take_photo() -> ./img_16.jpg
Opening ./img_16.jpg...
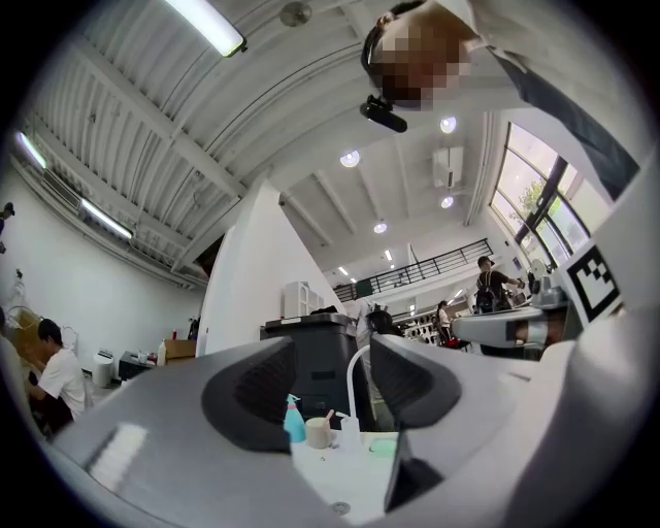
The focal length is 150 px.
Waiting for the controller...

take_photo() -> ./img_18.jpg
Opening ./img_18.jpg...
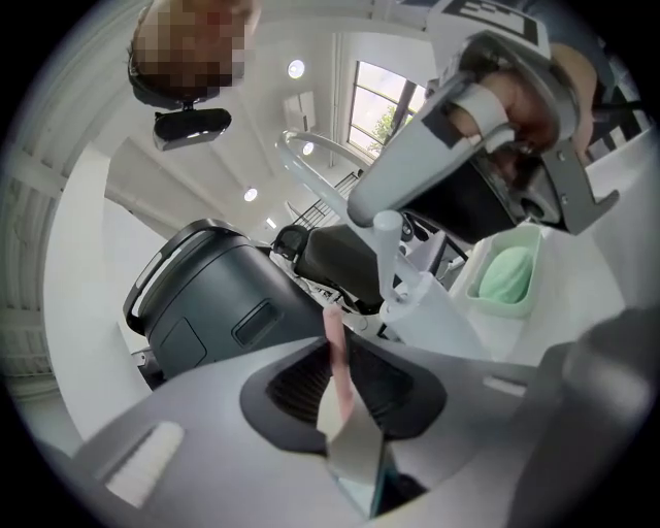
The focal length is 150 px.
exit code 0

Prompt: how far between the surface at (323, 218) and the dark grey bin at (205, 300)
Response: Around 21.4 ft, point to point.

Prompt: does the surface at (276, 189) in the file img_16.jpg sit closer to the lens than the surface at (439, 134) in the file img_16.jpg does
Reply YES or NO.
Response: YES

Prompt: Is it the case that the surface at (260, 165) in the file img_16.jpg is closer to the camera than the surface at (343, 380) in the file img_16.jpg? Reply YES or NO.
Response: NO

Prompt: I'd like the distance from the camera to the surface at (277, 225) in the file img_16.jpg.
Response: Roughly 9.6 ft from the viewpoint.

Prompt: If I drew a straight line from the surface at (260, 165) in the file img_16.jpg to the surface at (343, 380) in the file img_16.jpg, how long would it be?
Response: Around 6.8 ft.

